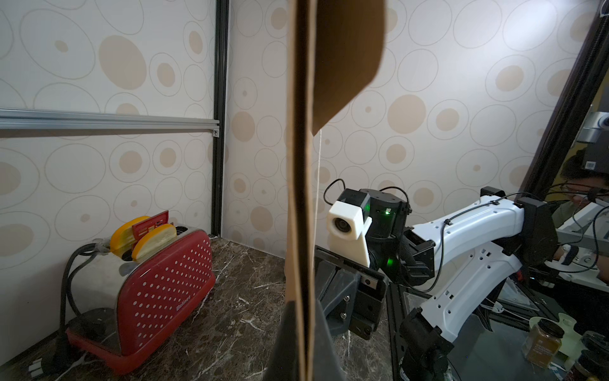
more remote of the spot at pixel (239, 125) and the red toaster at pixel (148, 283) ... The spot at pixel (239, 125)
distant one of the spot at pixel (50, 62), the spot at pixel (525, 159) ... The spot at pixel (525, 159)
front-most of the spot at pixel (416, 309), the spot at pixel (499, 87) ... The spot at pixel (416, 309)
